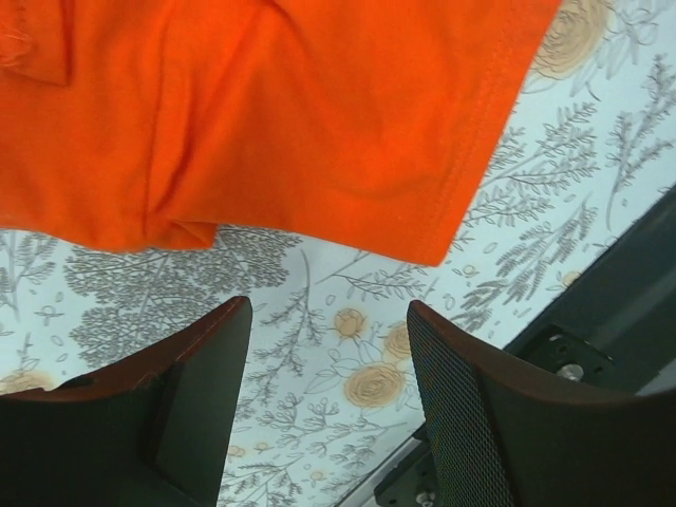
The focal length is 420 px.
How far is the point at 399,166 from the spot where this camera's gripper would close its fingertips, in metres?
0.080

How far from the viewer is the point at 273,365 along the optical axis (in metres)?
0.248

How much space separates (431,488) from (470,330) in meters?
0.154

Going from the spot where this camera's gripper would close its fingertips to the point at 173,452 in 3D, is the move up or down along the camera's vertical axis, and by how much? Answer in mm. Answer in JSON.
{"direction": "down", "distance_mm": 20}

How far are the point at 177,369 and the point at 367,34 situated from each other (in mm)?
142

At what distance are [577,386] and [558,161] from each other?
165 mm

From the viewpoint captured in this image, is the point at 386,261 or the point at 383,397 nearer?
the point at 386,261

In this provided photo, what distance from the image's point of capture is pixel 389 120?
0.181 meters

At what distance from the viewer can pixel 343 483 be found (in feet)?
1.039

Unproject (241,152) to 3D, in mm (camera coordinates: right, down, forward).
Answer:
(-36, -43, 170)

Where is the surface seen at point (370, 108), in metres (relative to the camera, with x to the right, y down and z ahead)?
(0.017, -0.064, 0.177)

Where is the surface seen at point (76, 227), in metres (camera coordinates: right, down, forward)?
(-0.107, -0.013, 0.174)

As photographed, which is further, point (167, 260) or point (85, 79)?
point (167, 260)

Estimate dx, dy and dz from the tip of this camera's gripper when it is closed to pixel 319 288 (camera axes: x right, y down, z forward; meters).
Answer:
(-0.004, -0.001, 0.075)

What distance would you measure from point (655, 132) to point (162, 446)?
0.251m

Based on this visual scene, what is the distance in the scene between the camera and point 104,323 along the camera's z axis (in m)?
0.218

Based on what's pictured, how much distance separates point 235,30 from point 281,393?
20.1 cm

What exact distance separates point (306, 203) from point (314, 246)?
1.07 inches

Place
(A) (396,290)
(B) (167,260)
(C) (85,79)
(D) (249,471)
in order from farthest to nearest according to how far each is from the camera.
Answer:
(D) (249,471) > (A) (396,290) > (B) (167,260) > (C) (85,79)

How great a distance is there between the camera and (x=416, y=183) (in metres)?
0.195

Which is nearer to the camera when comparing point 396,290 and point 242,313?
point 242,313

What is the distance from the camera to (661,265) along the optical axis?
0.248 meters

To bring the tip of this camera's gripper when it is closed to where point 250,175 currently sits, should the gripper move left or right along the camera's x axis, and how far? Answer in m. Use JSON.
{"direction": "left", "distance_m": 0.032}

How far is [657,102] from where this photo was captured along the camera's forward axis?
196mm

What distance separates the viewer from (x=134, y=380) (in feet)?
0.244

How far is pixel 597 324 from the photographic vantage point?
0.266 meters

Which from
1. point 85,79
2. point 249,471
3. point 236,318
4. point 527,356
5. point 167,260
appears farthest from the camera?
point 249,471
